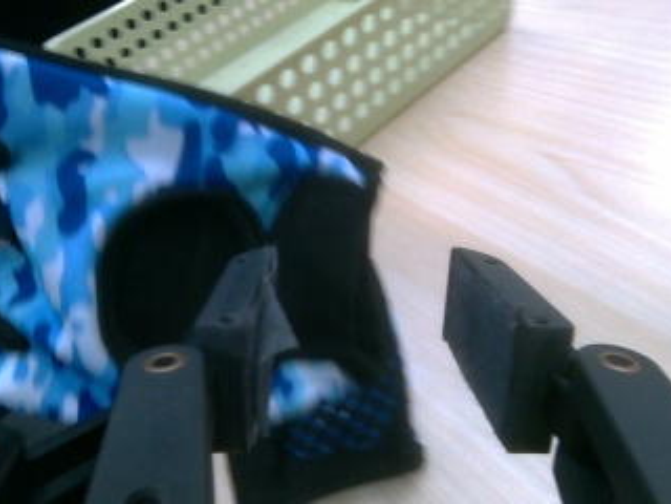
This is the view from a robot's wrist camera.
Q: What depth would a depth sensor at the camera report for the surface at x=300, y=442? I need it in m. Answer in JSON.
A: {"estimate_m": 0.168}
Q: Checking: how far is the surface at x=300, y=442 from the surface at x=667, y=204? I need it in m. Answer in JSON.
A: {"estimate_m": 0.196}
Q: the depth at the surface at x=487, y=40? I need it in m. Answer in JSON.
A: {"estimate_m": 0.335}
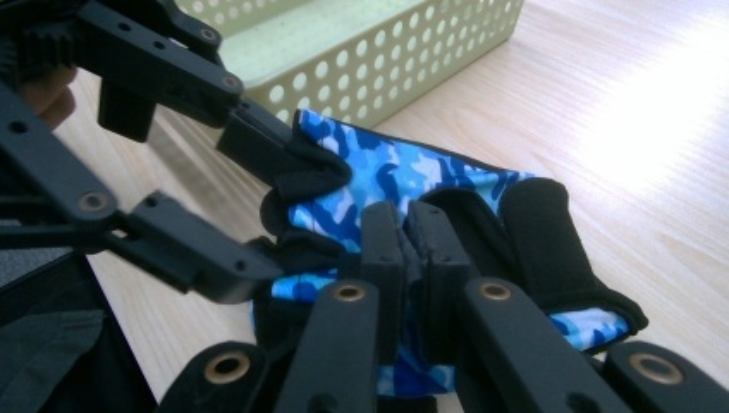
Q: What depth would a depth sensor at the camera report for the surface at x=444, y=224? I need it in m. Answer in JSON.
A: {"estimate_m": 0.086}
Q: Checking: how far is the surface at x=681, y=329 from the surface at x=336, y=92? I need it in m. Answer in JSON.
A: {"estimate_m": 0.219}
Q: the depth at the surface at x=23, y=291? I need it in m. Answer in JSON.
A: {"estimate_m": 0.400}
